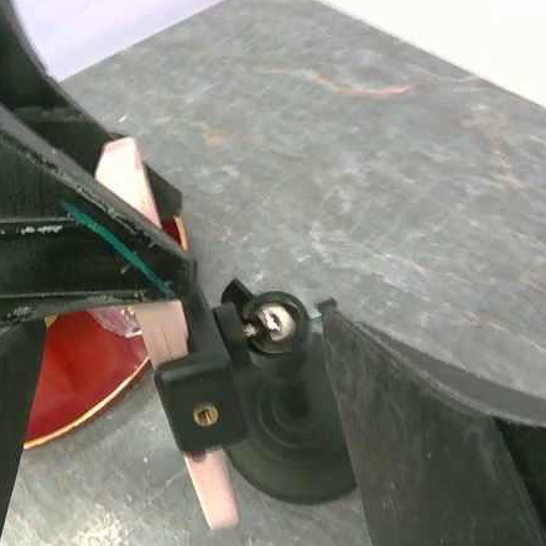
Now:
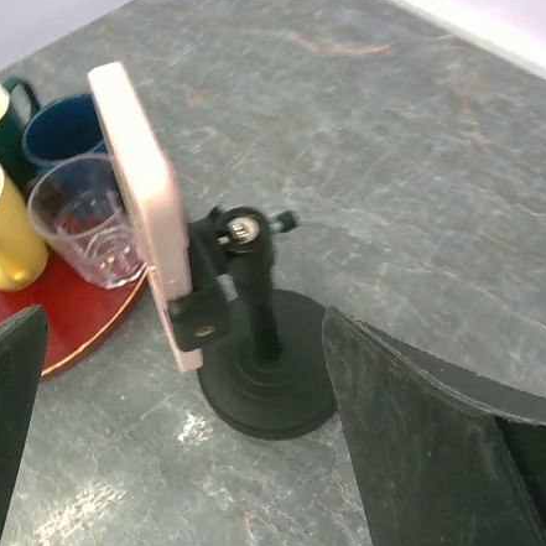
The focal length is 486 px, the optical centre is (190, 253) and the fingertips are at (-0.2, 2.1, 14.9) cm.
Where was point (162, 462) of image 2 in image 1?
[191, 536]
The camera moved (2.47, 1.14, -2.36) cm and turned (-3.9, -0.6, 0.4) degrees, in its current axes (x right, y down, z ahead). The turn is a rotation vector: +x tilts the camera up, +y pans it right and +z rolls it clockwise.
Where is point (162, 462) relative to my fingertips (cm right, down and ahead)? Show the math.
Same point in image 1: (191, 536)
Lens distortion: small
With the camera's turn undone = (191, 536) rotated by (3.9, 0.6, -0.4) degrees = (198, 493)
Shift in x = 198 - 162 = 36 px
Pixels from centre = 198 - 190 = 8 px
Depth = (focal length · move right - pixels from centre · move ahead) / shift = (486 · 2.47 - 8 · (-2.36)) / 36 = (1200.42 - (-18.88)) / 36 = 1219.3 / 36 = 33.9 cm
Right of the camera = (x - centre x) · depth / focal length = (162 - 190) · 33.9 / 486 = -2.0 cm
Down from the camera = (y - centre y) · depth / focal length = (462 - 253) · 33.9 / 486 = 14.6 cm
Offset = (right, down, depth) - fingertips = (-2.0, 14.6, 33.9) - (-0.2, 2.1, 14.9) = (-1.8, 12.5, 19.0) cm
Would the fingertips close on that exact spot? no
